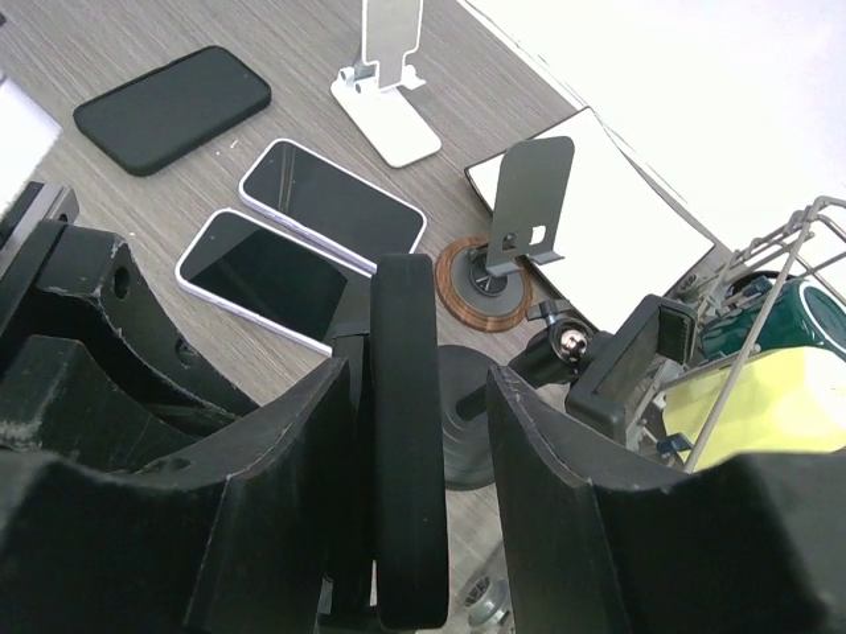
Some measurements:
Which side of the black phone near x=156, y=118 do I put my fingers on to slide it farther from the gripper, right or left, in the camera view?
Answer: Right
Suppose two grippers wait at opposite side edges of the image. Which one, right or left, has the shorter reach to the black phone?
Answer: Left
